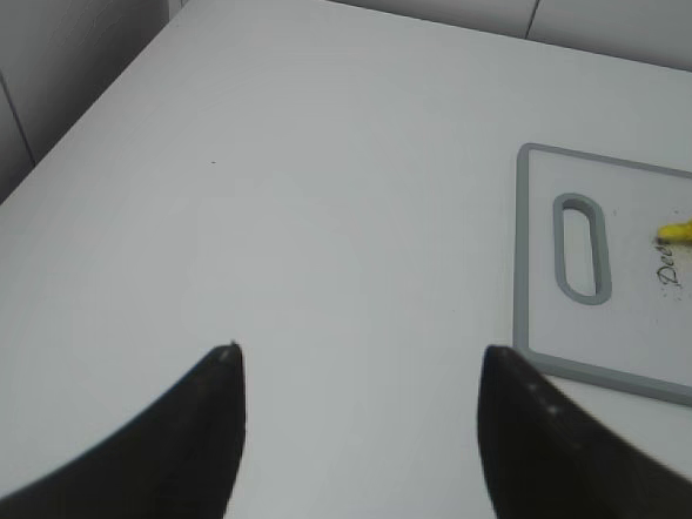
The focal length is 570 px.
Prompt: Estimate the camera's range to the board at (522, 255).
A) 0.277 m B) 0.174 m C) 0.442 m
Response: C)

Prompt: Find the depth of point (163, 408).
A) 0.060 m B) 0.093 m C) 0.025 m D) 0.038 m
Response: B)

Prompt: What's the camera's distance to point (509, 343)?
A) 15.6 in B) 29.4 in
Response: A)

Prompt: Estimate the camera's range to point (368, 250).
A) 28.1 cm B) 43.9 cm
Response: B)

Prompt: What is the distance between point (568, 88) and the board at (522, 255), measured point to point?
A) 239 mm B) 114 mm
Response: A)

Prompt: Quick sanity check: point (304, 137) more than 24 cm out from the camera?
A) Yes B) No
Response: A)

